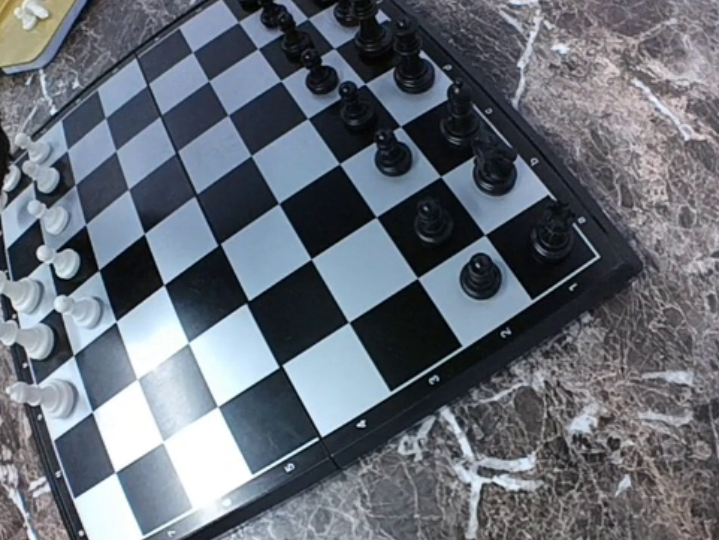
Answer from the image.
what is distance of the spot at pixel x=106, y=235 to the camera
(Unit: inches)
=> Approximately 10 in.
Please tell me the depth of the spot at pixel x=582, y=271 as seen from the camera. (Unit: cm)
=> It's about 18 cm away.
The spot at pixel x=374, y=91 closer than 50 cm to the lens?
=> Yes
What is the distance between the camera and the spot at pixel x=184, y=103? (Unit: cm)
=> I'd estimate 26 cm.
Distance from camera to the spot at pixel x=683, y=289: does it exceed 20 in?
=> No
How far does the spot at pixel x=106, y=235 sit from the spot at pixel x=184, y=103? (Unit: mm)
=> 81 mm or so.
